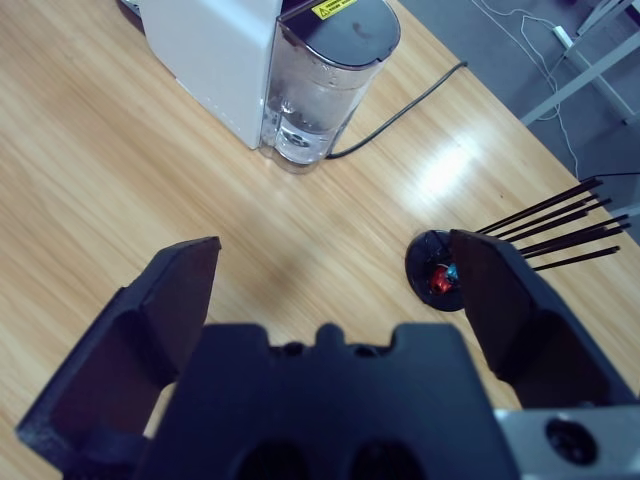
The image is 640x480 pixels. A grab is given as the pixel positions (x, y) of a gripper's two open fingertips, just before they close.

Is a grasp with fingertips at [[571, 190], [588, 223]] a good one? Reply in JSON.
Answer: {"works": true}

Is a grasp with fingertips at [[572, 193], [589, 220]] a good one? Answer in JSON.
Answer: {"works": true}

